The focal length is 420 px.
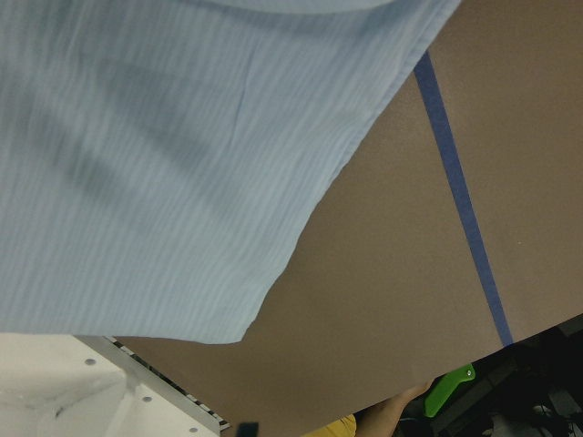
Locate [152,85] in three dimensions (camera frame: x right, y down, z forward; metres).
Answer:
(-0.068, -0.064, 0.204)

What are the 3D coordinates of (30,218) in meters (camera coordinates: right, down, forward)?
(-0.137, 0.001, 0.220)

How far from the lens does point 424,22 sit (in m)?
0.21

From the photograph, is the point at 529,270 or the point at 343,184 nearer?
the point at 343,184

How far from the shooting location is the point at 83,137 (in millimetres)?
208

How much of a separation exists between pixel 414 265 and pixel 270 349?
0.13 metres

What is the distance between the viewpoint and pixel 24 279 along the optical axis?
0.768ft

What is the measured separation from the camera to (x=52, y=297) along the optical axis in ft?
0.81

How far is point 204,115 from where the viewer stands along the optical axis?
0.699 ft

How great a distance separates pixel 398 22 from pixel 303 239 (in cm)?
13.9

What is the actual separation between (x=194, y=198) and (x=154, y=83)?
64 mm

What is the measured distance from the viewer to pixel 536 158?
0.27 metres

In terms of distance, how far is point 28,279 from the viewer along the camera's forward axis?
0.23 metres

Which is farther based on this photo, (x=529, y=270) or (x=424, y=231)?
(x=529, y=270)

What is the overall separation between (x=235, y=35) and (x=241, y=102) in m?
0.03

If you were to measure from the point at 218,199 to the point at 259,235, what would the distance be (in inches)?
1.48

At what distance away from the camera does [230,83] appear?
20.7cm

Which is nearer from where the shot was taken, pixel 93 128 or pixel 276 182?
pixel 93 128

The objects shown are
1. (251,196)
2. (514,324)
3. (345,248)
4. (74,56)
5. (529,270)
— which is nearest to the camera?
(74,56)

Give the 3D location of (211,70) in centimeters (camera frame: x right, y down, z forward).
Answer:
(-3.9, -7.1, 20.3)

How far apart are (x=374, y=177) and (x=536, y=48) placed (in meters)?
0.11

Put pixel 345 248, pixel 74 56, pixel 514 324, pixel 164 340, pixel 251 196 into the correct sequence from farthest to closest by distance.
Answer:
pixel 514 324 > pixel 164 340 > pixel 345 248 > pixel 251 196 > pixel 74 56

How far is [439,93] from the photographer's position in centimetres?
23.3
